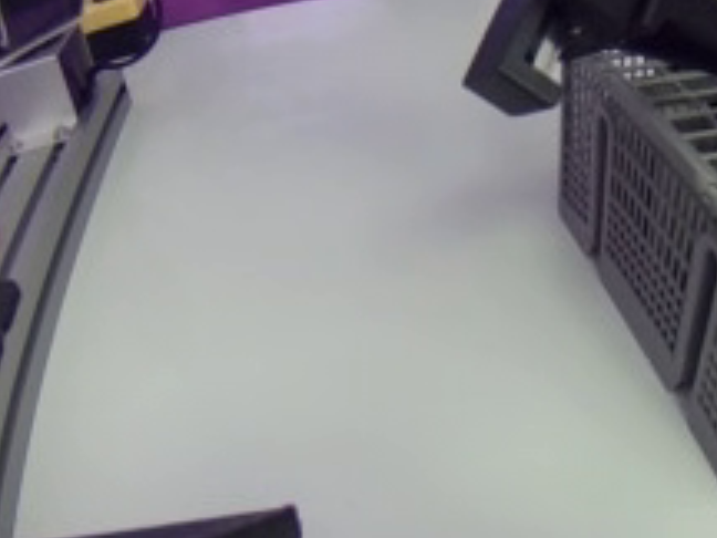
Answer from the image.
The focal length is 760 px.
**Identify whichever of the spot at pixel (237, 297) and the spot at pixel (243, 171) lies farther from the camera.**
spot at pixel (243, 171)

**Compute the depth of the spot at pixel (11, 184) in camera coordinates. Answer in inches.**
18.9

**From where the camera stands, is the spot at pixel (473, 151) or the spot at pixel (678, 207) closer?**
spot at pixel (678, 207)

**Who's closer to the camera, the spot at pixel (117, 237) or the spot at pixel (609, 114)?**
spot at pixel (609, 114)

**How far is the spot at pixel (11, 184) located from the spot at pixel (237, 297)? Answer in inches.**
7.9

